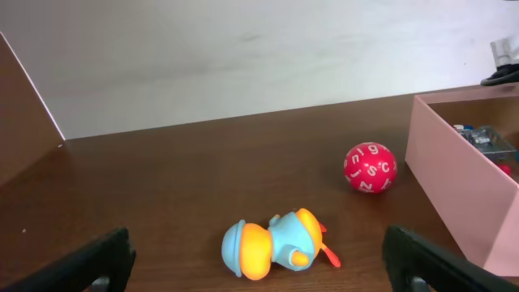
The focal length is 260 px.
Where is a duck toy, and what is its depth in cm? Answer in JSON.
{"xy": [287, 244], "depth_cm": 24.9}
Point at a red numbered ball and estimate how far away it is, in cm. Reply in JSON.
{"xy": [370, 161], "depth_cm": 31.8}
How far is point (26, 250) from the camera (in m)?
0.352
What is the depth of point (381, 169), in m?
0.316
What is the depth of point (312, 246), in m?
0.251
